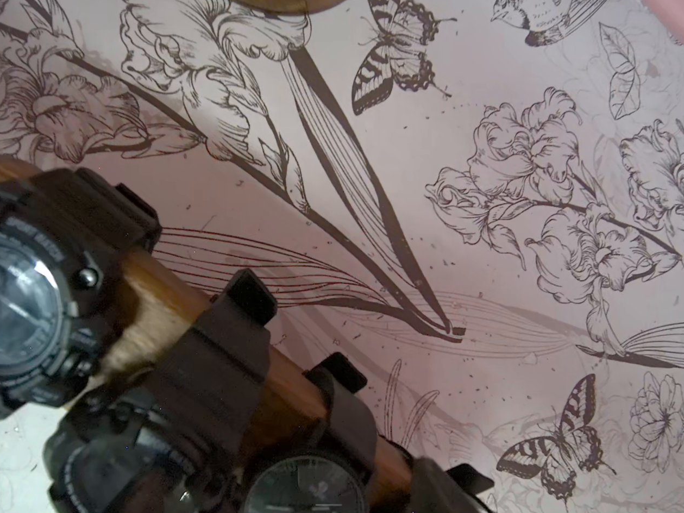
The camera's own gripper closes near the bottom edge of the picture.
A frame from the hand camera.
In gripper coordinates, how is the black watch at [6, 270] offset from the fingertips? Answer in m.
left: 0.070 metres, up: 0.049 metres and forward: 0.017 metres
